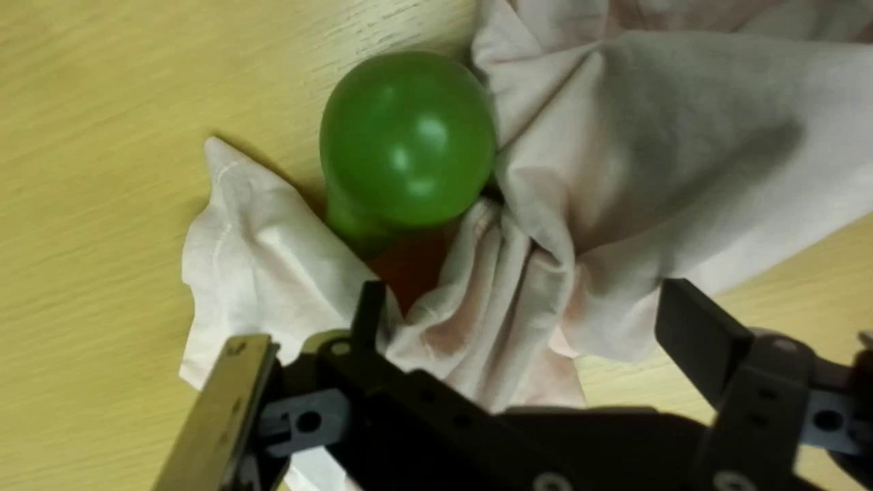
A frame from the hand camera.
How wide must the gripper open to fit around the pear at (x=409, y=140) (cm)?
Something like 6 cm.
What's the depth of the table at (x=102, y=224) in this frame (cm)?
Estimated at 26 cm.
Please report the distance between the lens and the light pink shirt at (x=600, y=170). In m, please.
Depth: 0.19 m.
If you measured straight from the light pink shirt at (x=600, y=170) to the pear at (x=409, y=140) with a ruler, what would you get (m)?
Around 0.08 m, point to point.
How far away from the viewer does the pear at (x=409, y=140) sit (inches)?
Roughly 6 in.
